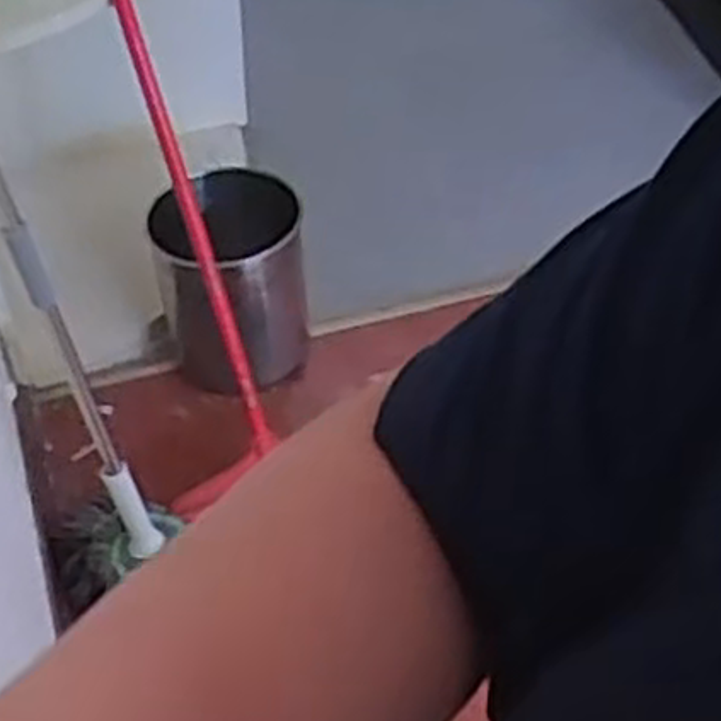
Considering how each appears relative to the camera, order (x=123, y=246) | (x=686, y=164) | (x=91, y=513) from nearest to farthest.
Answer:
1. (x=686, y=164)
2. (x=91, y=513)
3. (x=123, y=246)

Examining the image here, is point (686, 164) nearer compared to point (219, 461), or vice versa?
point (686, 164)

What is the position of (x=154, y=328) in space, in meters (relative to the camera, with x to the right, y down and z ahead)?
(-0.314, -0.049, 1.880)

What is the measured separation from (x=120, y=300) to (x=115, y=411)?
0.562 feet

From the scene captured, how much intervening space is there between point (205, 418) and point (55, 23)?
0.64 metres

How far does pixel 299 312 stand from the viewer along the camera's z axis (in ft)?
6.03

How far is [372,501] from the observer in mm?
396

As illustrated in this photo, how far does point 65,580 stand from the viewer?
1586 millimetres

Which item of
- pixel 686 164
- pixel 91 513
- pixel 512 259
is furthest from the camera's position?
pixel 512 259

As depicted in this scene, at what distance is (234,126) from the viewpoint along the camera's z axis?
6.923ft

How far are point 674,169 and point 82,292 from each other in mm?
1540

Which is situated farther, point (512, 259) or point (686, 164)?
point (512, 259)

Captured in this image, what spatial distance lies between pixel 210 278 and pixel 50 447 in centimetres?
36.0

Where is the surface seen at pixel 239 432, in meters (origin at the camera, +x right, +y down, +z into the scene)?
(-0.182, 0.107, 1.864)

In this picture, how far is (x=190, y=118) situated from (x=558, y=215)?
0.80 m

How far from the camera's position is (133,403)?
71.21 inches

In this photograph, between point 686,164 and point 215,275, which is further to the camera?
point 215,275

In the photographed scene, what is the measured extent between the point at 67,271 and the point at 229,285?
0.845 ft

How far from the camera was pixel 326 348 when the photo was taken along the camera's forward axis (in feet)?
6.25

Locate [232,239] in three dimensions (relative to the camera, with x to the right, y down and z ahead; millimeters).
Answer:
(-172, -163, 1672)

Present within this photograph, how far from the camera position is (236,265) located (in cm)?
167.0

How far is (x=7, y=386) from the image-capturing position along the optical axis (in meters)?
1.65

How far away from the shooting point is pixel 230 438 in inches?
73.09
